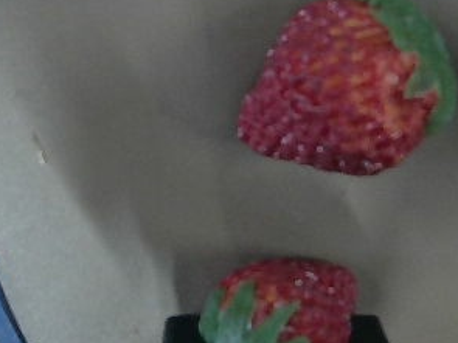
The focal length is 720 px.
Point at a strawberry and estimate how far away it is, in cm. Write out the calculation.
Position in the image: (357, 81)
Edge pixels: (266, 60), (454, 104)
Apparent size = sqrt((454 - 266)**2 + (104 - 60)**2) = 193 px
Actual size ~ 3.3 cm
Depth = focal length * actual size / apparent size = 720 * 3.3 / 193 = 12.3 cm
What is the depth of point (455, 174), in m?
0.157
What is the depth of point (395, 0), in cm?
12.6
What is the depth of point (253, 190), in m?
0.152
